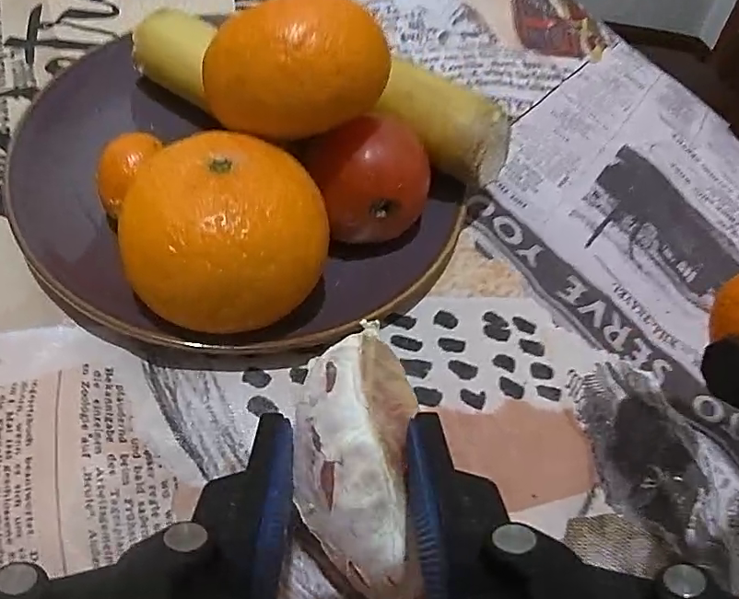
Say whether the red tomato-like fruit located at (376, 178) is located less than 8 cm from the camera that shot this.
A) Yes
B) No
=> B
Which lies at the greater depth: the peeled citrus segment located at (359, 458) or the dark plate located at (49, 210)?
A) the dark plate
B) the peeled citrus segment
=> A
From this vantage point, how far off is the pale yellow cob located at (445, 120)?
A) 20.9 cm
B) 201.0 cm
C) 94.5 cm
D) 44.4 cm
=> A
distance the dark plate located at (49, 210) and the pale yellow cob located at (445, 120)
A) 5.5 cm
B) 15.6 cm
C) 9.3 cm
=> B
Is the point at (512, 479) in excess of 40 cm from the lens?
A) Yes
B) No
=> B
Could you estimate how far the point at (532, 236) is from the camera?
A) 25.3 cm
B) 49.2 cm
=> A
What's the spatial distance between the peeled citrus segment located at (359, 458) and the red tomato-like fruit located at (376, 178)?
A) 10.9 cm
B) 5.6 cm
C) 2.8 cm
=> A
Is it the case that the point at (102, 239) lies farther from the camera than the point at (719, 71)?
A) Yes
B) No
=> B
